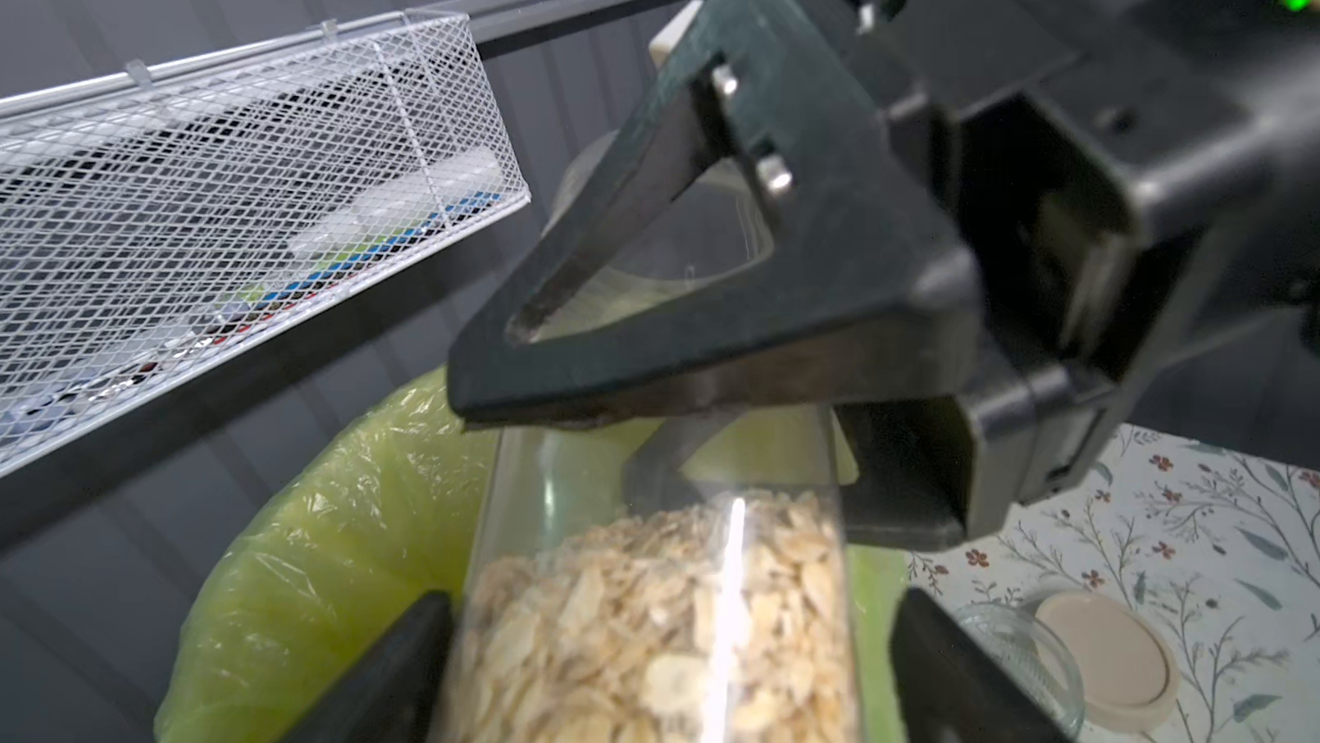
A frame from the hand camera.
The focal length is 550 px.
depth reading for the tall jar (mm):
70
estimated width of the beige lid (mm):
62
